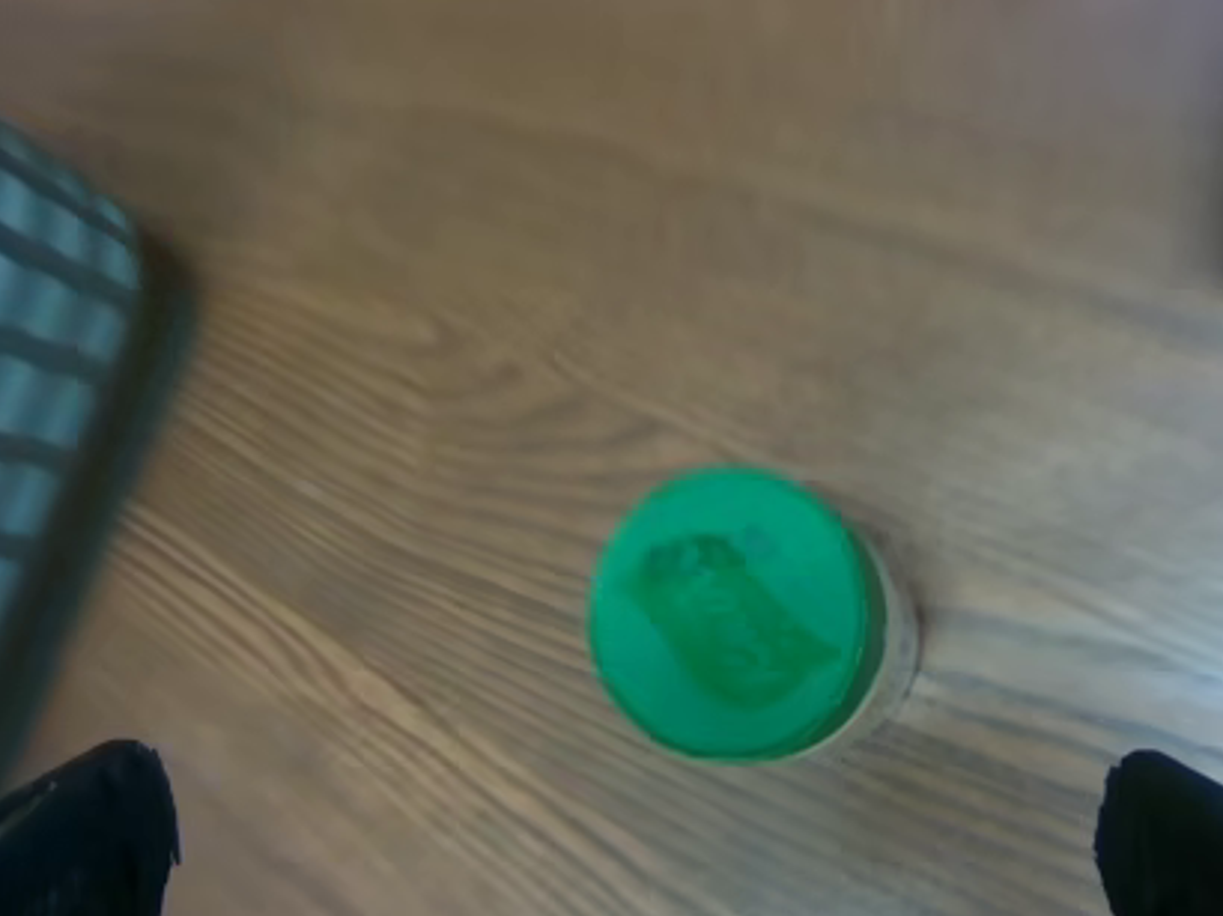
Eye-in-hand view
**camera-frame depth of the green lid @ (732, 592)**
21.5 cm from the camera.

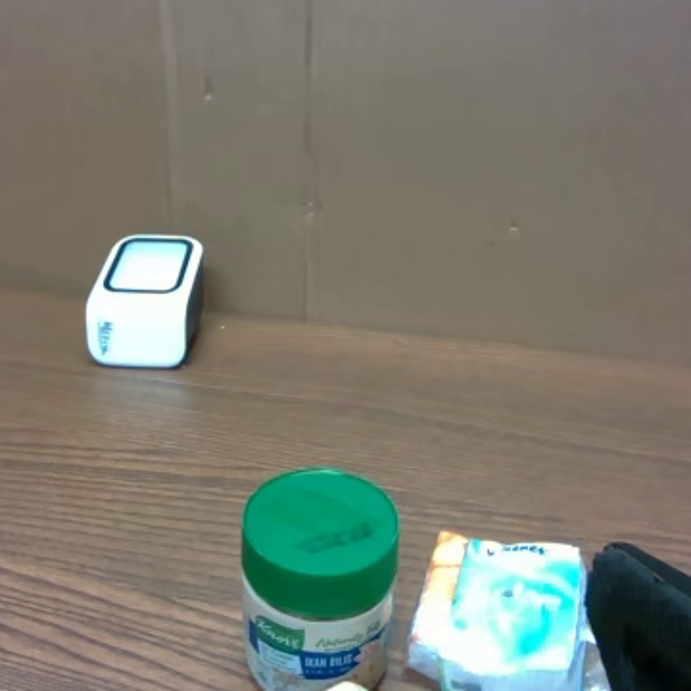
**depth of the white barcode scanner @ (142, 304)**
53.8 cm from the camera.

